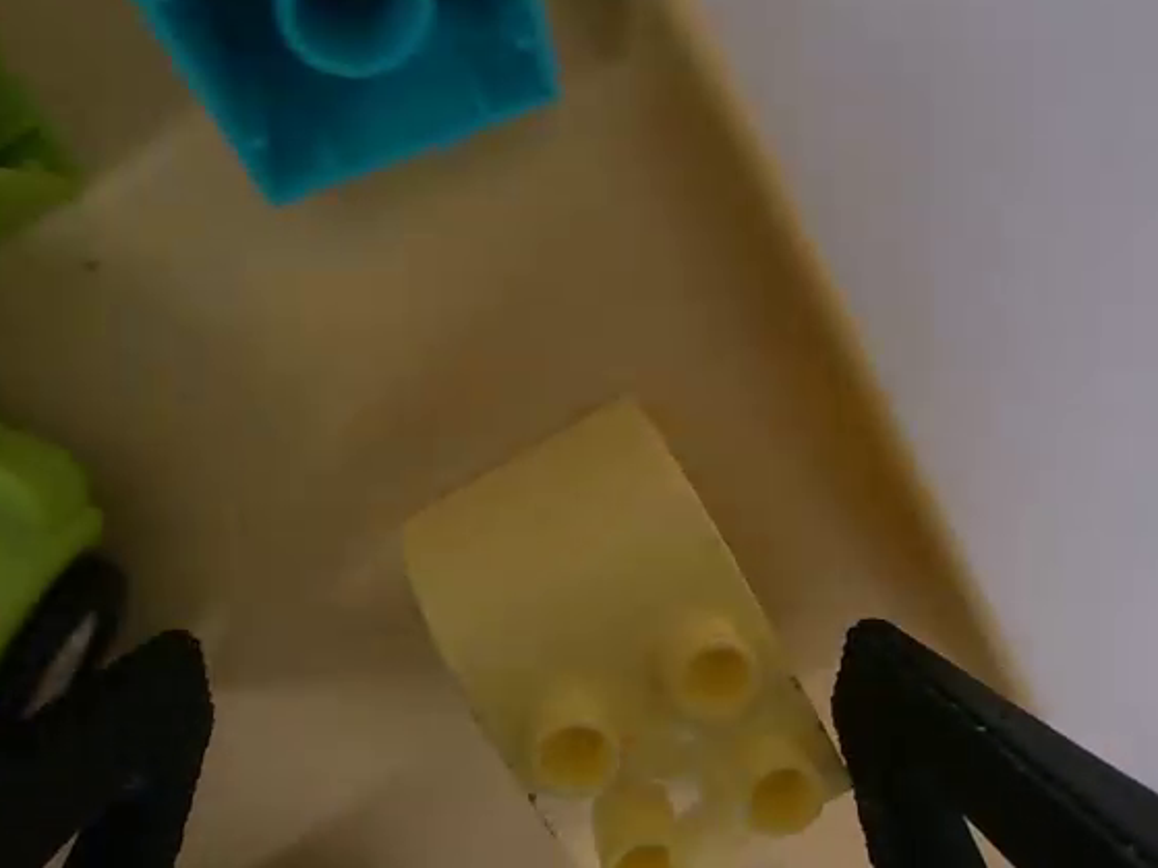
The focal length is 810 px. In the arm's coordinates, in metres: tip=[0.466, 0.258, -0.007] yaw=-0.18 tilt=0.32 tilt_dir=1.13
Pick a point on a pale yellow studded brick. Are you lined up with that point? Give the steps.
Pale yellow studded brick: at (564, 550)
Where the gripper would land: (525, 672)
Error right in the picture: about 0.004 m
Error up in the picture: about 0.016 m
Picture right, in the arm's axes = (cos(yaw), sin(yaw)) = (cos(-0.18), sin(-0.18)) = (0.984, -0.179)
Picture up, in the arm's axes = (-sin(yaw), cos(yaw)) = (0.179, 0.984)
Move = error right * picture right + error up * picture up = 0.004 * (0.984, -0.179) + 0.016 * (0.179, 0.984) = (0.007, 0.015) m
New position = tip + move = (0.466, 0.258) + (0.007, 0.015) = (0.473, 0.273) m
Length of the move = sqrt(0.007^2 + 0.015^2) = 0.017 m
Lined up (within 0.02 m)? 0.017 < 0.02, so yes
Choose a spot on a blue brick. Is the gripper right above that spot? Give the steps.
Blue brick: at (349, 21)
Where the gripper would land: (525, 672)
Error right in the picture: about -0.017 m
Error up in the picture: about 0.071 m
Picture right, in the arm's axes = (cos(yaw), sin(yaw)) = (cos(-0.18), sin(-0.18)) = (0.984, -0.179)
Picture up, in the arm's axes = (-sin(yaw), cos(yaw)) = (0.179, 0.984)
Move = error right * picture right + error up * picture up = -0.017 * (0.984, -0.179) + 0.071 * (0.179, 0.984) = (-0.004, 0.073) m
New position = tip + move = (0.466, 0.258) + (-0.004, 0.073) = (0.462, 0.331) m
Length of the move = sqrt((-0.004)^2 + 0.073^2) = 0.073 m
Lined up (within 0.02 m)? 0.073 >= 0.02, so no
